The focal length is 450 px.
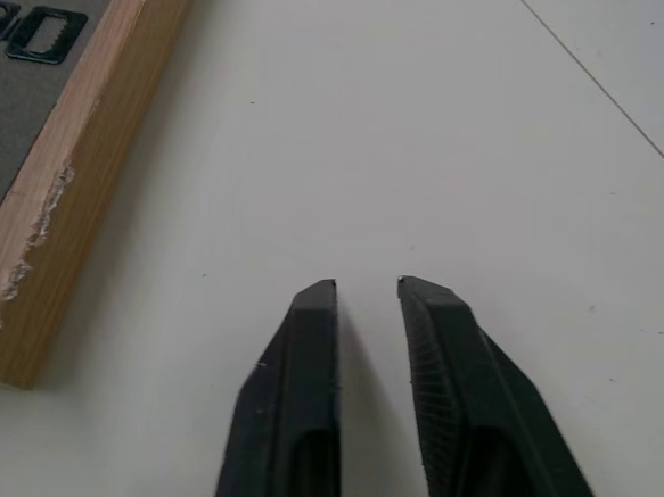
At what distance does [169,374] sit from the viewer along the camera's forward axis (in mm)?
99

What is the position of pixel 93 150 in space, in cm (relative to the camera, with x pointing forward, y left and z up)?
(11.0, 5.9, 2.4)

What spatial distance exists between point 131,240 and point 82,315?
2.2cm

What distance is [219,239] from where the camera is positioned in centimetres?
11.7

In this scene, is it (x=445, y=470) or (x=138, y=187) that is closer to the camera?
(x=445, y=470)

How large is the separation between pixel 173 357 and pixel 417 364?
0.181ft

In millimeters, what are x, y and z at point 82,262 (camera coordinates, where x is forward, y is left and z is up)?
(108, 61, -3)

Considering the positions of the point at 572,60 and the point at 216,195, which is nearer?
the point at 216,195

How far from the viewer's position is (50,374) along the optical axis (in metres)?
0.095

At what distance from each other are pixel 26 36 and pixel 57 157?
0.059 meters

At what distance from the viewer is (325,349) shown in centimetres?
6.9

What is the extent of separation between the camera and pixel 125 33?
0.123 m

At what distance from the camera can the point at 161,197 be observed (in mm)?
122

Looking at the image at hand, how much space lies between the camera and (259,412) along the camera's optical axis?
0.063 meters

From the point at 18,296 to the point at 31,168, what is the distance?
30 mm

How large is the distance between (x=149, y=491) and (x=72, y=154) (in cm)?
7.5

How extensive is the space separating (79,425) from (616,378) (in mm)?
122

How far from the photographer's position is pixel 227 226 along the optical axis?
12.0 cm

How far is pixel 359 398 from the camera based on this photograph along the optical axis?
0.308ft

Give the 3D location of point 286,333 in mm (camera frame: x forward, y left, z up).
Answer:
(74, 8, -14)

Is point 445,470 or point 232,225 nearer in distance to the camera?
point 445,470

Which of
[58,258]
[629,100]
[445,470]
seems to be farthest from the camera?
[629,100]

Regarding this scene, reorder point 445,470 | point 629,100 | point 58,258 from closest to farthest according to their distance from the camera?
point 445,470, point 58,258, point 629,100
